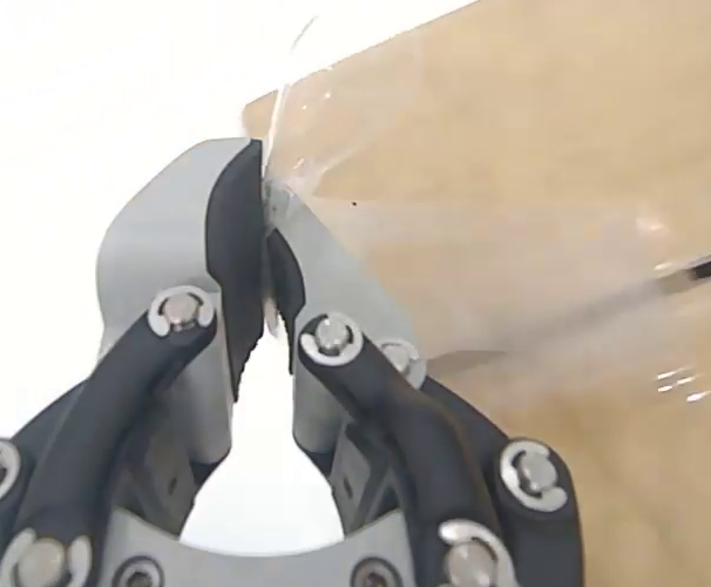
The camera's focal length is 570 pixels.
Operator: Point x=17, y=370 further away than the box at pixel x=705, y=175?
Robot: yep
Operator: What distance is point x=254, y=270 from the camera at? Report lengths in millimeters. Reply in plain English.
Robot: Measured from the camera, point x=254, y=270 is 119 millimeters away.
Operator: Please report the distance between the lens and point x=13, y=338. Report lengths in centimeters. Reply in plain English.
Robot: Measured from the camera, point x=13, y=338 is 38.9 centimeters away.
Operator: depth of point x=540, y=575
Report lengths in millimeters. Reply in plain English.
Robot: The distance from the camera to point x=540, y=575 is 74 millimeters.
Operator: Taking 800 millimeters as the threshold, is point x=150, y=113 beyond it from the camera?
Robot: nope
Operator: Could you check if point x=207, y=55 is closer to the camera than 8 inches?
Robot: nope
